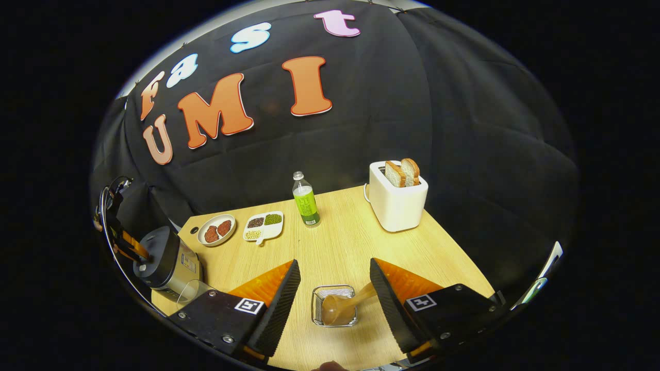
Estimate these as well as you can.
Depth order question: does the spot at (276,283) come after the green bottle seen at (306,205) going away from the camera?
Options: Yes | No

No

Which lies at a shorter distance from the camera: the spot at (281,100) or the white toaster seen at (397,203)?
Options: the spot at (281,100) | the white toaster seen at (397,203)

the white toaster seen at (397,203)

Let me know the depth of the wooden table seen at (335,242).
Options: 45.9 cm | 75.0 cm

45.9 cm

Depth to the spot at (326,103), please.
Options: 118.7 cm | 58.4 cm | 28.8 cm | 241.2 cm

58.4 cm

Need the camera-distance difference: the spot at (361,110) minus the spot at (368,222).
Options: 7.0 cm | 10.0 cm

10.0 cm

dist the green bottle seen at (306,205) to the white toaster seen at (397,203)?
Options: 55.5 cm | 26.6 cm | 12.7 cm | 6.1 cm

26.6 cm

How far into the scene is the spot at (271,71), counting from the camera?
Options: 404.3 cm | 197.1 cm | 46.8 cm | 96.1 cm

46.8 cm

